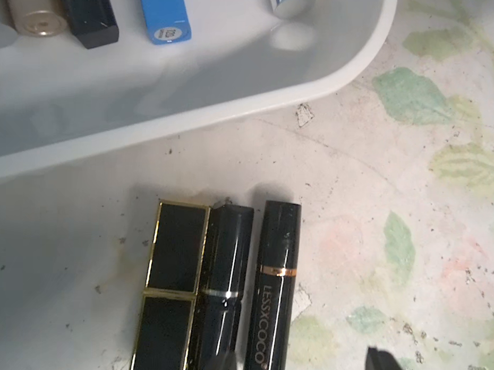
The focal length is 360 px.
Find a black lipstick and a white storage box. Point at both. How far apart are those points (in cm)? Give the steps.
Black lipstick: pixel (228, 235), depth ≈ 16.4 cm
White storage box: pixel (54, 103), depth ≈ 17.0 cm
Gap across the image ≈ 10.2 cm
Depth gap = 17.0 - 16.4 = 0.6 cm
Straight-line distance = sqrt(gap across the image^2 + depth gap^2) = sqrt(10.2^2 + 0.6^2) = 10.2 cm
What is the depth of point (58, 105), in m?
0.170
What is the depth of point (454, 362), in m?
0.197
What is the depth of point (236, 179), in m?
0.184
